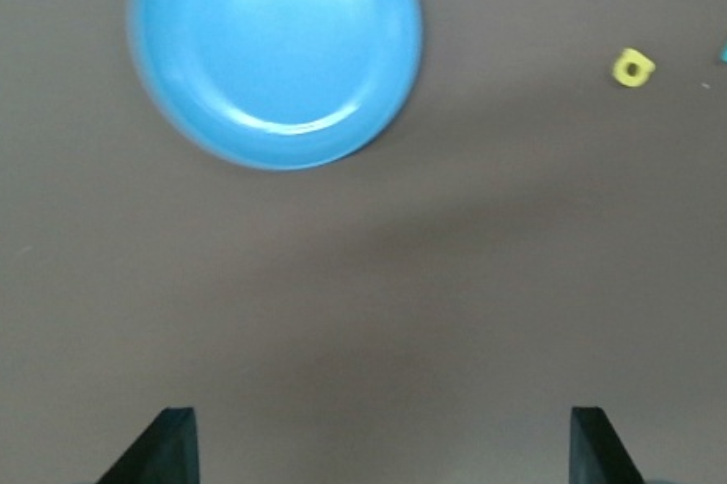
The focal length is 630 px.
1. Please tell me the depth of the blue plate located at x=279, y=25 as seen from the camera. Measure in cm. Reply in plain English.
The camera is separated from the blue plate located at x=279, y=25 by 45.6 centimeters.
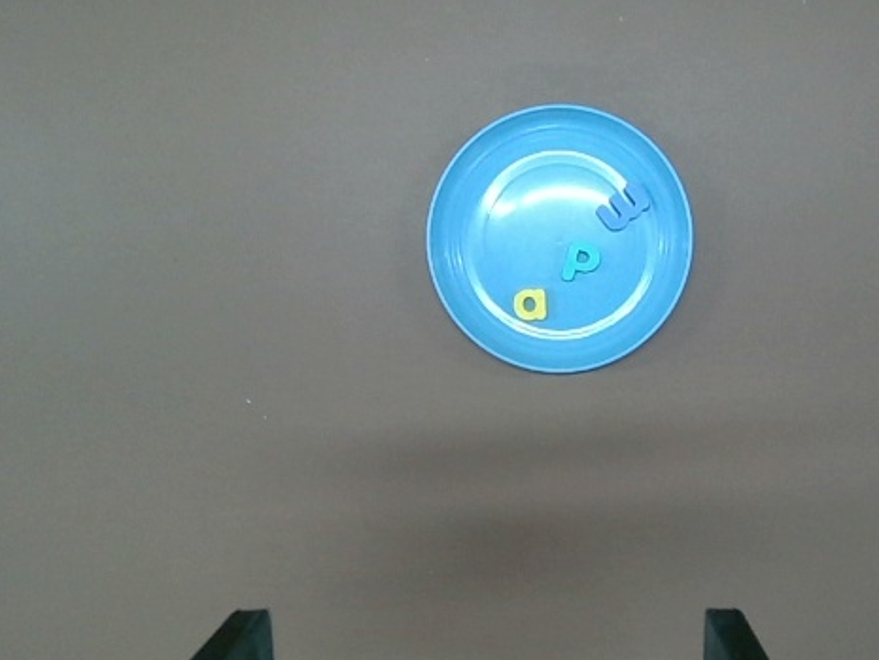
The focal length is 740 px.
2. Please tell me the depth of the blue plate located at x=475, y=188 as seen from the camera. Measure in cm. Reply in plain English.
The camera is separated from the blue plate located at x=475, y=188 by 55.1 centimeters.
